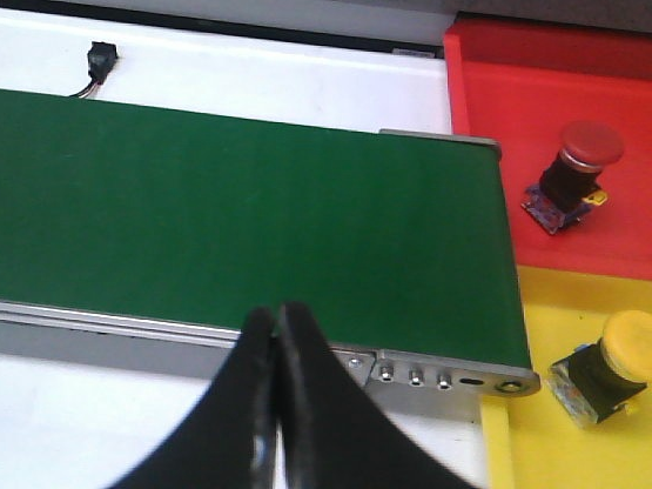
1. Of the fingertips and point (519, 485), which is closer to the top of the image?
The fingertips are closer to the top edge than point (519, 485).
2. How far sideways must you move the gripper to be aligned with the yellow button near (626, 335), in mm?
172 mm to the right.
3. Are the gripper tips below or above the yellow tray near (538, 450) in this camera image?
The gripper tips appear above the yellow tray near (538, 450) in the camera image.
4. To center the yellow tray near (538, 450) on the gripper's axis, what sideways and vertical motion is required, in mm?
Move the gripper 143 mm to the right and 176 mm down.
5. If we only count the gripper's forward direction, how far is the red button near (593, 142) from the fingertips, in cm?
25.7 cm ahead.
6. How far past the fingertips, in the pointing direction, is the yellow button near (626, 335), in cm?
15.0 cm or so.
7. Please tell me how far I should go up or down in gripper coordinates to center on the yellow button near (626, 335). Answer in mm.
Move 97 mm down.
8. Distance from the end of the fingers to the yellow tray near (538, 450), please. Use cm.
Around 27.5 cm, I'd say.
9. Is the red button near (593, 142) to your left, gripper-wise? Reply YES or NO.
NO.
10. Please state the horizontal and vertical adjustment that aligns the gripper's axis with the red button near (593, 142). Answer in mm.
To line the gripper up with the red button near (593, 142) in its own frame, it should move 197 mm to the right and 28 mm down.
